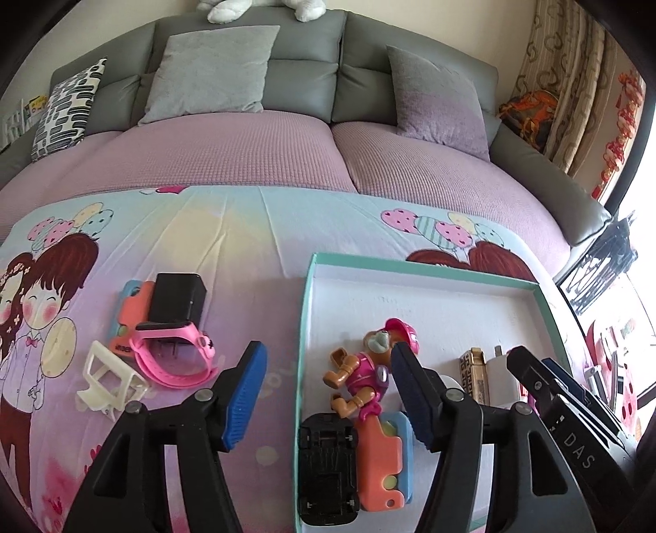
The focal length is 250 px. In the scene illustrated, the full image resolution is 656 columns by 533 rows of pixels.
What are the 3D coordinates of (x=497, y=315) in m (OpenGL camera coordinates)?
(0.189, -0.037, -0.232)

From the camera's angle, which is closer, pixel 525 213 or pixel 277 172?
pixel 277 172

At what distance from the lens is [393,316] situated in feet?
0.699

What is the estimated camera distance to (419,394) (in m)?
0.079

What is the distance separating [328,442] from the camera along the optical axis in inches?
4.91

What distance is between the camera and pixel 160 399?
0.139m

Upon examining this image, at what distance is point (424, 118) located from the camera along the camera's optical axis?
24.20 inches

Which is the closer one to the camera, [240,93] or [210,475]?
[210,475]

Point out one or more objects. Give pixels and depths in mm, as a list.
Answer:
- cartoon sheet [254,229]: 258 mm
- pink watch [172,352]: 158 mm
- teal-rimmed tray [305,328]: 177 mm
- pink toy pup [369,369]: 151 mm
- black toy car [328,471]: 113 mm
- orange block [383,468]: 119 mm

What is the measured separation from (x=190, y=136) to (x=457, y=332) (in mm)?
599

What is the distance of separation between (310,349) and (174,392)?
0.109 meters

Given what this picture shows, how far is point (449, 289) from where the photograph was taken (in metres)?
0.239

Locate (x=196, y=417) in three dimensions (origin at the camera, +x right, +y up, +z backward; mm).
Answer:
(-40, -42, -62)

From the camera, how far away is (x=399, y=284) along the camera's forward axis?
233 mm

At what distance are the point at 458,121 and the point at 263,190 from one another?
73.9 cm

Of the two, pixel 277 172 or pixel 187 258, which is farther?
pixel 277 172

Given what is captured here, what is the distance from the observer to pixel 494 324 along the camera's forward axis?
224mm

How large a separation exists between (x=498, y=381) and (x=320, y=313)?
157 millimetres
